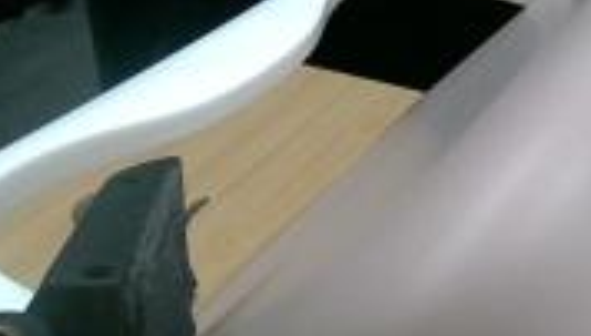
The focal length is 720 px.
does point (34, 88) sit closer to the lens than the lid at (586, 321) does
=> No
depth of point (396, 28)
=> From the viewpoint of this photo, point (396, 28) is 106.3 cm away.
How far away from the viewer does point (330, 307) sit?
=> The distance from the camera to point (330, 307) is 7.0 cm.
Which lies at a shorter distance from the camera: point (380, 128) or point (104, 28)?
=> Between point (380, 128) and point (104, 28), the one that comes first in depth is point (380, 128).
